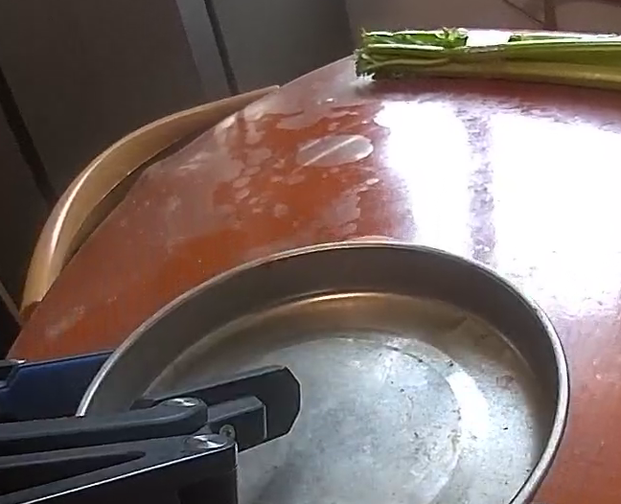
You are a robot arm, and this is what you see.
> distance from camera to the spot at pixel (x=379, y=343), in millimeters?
179 mm.
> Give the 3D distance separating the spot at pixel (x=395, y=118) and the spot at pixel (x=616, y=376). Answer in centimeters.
32.3 cm.
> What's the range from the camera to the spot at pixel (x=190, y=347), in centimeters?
19.3 cm.
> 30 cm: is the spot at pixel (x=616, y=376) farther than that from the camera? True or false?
False.
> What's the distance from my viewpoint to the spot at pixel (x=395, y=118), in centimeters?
49.8 cm.
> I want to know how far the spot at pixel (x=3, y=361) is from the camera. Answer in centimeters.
16.2 cm.
